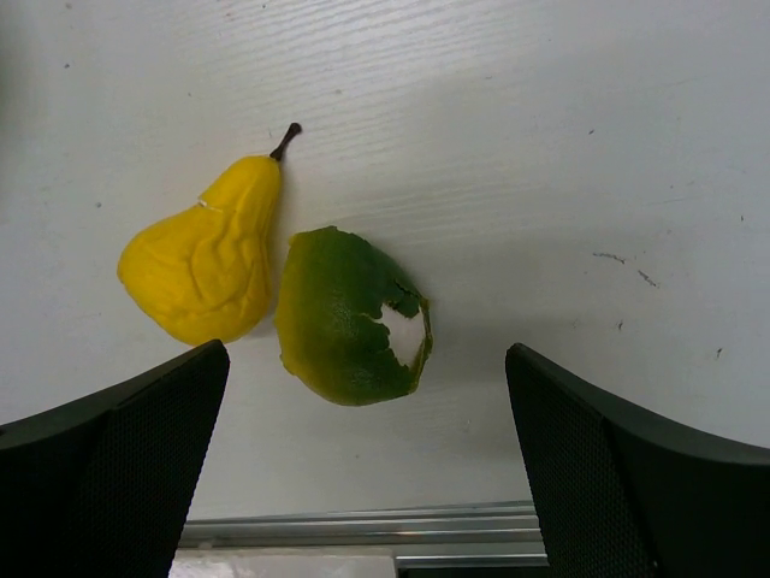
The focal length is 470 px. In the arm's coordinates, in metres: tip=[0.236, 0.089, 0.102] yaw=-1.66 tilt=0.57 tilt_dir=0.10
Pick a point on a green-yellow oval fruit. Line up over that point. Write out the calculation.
Green-yellow oval fruit: pixel (351, 316)
Spot straight below the gripper: (382, 304)
Error right in the picture ≈ -0.011 m
Error up in the picture ≈ -0.002 m
Picture right, in the arm's axes = (cos(yaw), sin(yaw)) = (cos(-1.66), sin(-1.66)) = (-0.089, -0.996)
Picture up, in the arm's axes = (-sin(yaw), cos(yaw)) = (0.996, -0.089)
Move = error right · picture right + error up · picture up = -0.011 · (-0.089, -0.996) + (-0.002) · (0.996, -0.089) = (-0.001, 0.011) m
Target = tip + move = (0.236, 0.089) + (-0.001, 0.011) = (0.235, 0.100) m
Length of the move = √((-0.001)² + 0.011²) = 0.011 m
Already lined up (within 0.02 m)? 0.011 < 0.02, so yes
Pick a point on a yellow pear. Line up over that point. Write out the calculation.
Yellow pear: pixel (194, 270)
Spot straight below the gripper: (382, 304)
Error right in the picture ≈ -0.075 m
Error up in the picture ≈ 0.012 m
Picture right, in the arm's axes = (cos(yaw), sin(yaw)) = (cos(-1.66), sin(-1.66)) = (-0.089, -0.996)
Picture up, in the arm's axes = (-sin(yaw), cos(yaw)) = (0.996, -0.089)
Move = error right · picture right + error up · picture up = -0.075 · (-0.089, -0.996) + 0.012 · (0.996, -0.089) = (0.019, 0.074) m
Target = tip + move = (0.236, 0.089) + (0.019, 0.074) = (0.255, 0.163) m
Length of the move = √(0.019² + 0.074²) = 0.076 m
Already lined up (within 0.02 m)? 0.076 ≥ 0.02, so no
